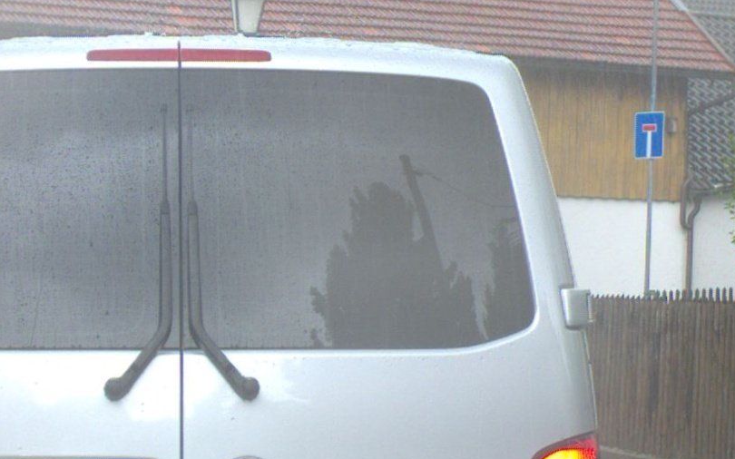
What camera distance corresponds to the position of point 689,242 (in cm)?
5225

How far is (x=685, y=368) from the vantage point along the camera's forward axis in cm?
1966

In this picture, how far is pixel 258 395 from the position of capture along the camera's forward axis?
6219 millimetres

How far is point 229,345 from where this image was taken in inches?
247

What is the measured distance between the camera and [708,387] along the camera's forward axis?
19.2 m

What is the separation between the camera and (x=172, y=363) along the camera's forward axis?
630cm
